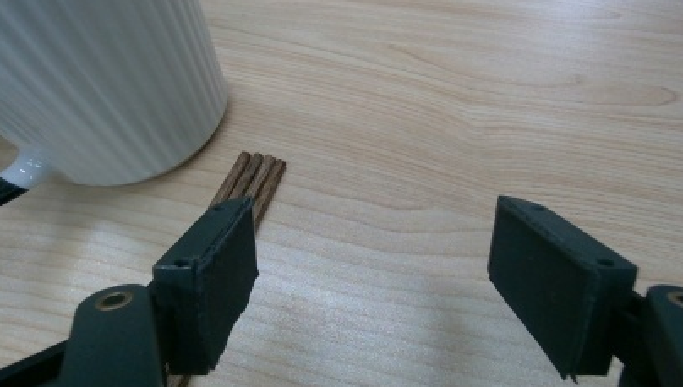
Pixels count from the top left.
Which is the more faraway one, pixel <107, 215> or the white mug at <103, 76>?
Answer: Pixel <107, 215>
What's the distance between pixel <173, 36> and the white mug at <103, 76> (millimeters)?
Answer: 26 mm
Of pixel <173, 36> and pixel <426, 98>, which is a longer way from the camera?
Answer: Pixel <426, 98>
